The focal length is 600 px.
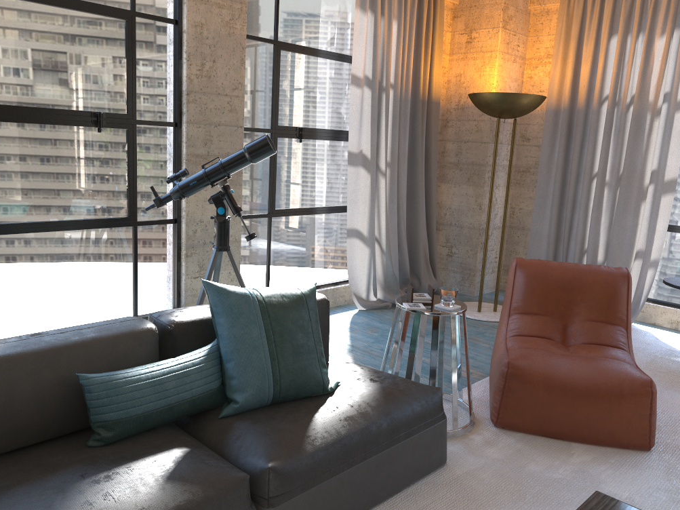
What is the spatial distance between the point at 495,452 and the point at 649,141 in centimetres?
322

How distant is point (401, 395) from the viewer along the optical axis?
2490 mm

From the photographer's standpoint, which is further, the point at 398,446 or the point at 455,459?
the point at 455,459

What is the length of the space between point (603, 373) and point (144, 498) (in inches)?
87.8

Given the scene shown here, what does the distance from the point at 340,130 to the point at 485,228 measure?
1757mm

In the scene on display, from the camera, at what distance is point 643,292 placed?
4.96 m

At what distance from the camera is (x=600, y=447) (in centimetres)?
289

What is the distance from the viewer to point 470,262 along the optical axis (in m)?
5.75

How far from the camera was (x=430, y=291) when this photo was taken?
3.03 meters

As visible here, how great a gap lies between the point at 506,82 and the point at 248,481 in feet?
15.4

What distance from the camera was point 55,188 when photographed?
11.1 ft

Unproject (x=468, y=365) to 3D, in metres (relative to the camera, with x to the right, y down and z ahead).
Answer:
(0.66, 0.57, 3.10)

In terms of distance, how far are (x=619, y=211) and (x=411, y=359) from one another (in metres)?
2.96

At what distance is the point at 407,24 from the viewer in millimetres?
4966

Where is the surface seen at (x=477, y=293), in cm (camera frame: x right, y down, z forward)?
(133, 38, 580)

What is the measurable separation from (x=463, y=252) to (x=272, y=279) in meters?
2.05

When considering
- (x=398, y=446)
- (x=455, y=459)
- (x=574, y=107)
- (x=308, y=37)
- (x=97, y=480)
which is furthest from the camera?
(x=574, y=107)

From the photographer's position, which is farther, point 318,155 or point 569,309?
point 318,155

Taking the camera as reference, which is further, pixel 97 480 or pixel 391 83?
pixel 391 83

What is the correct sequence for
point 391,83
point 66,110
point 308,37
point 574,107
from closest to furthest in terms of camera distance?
point 66,110, point 308,37, point 391,83, point 574,107

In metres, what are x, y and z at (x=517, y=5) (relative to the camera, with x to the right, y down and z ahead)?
(1.61, -2.26, 5.45)

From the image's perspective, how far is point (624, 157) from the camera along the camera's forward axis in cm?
503

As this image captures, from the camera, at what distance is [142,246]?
3837mm
